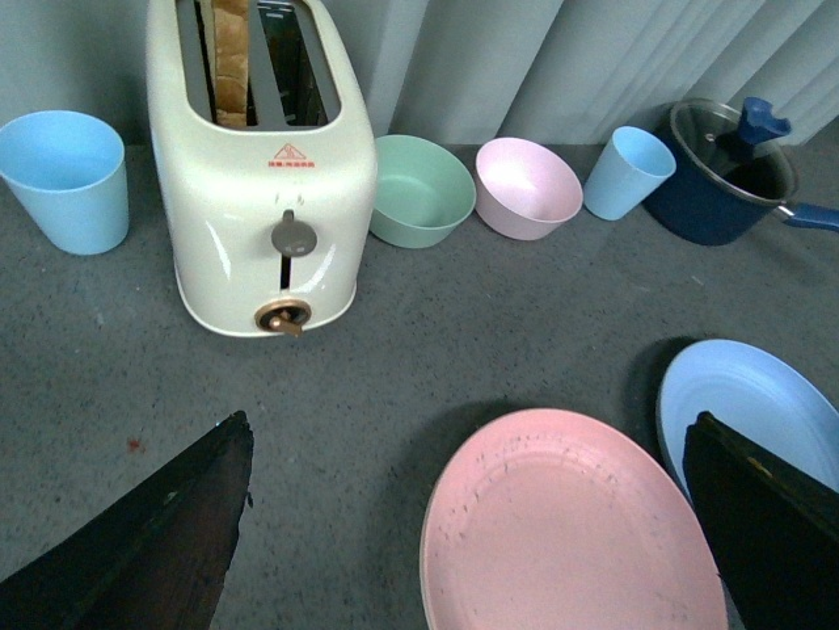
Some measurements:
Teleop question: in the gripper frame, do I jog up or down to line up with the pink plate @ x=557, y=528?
Down
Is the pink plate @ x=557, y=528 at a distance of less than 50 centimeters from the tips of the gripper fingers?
Yes
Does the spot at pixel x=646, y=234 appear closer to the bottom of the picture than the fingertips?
No
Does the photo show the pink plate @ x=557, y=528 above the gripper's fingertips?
No
